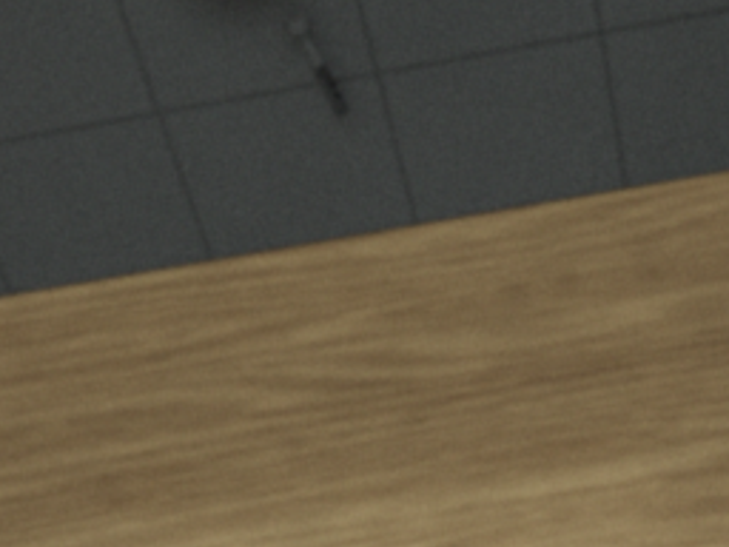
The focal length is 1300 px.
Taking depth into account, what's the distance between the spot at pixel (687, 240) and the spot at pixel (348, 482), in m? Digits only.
0.47
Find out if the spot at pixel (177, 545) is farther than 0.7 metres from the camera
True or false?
True
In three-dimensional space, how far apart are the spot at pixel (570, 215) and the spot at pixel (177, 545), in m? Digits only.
0.61
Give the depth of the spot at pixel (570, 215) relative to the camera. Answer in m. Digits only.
1.26
